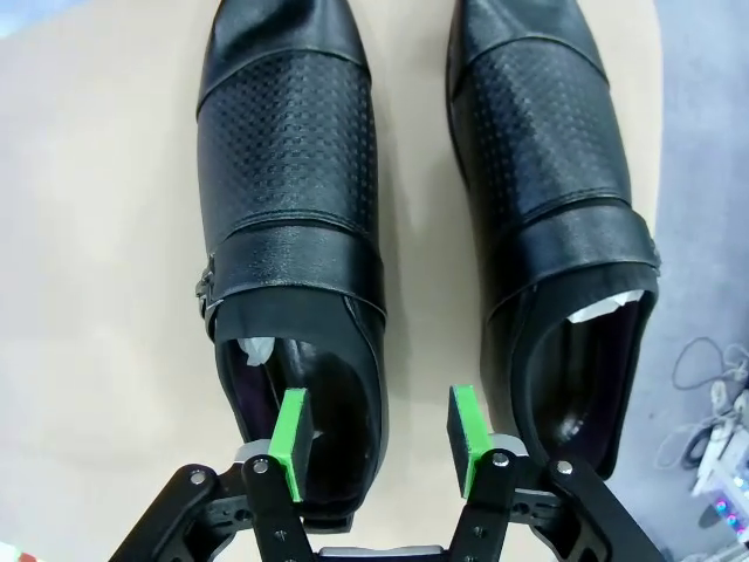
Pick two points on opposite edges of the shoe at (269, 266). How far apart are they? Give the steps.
Real size ≈ 6.7 cm
Endpoints: (208, 268), (382, 263)
Apparent size = √((382 − 208)² + (268 − 263)²) = 174 px
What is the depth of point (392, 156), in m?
0.208
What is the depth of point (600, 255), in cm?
13.5
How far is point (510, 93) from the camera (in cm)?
15.2
